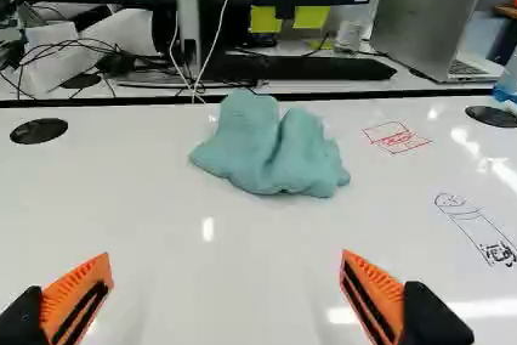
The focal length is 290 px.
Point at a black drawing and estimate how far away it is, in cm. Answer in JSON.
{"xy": [479, 228], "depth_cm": 32.9}
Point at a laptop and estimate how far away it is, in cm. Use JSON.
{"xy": [431, 16], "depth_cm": 63.2}
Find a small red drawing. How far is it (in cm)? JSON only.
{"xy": [396, 137], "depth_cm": 48.3}
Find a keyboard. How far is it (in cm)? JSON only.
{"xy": [311, 69], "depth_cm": 65.0}
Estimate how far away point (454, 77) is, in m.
0.64
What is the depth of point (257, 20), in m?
0.68
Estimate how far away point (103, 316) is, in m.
0.24
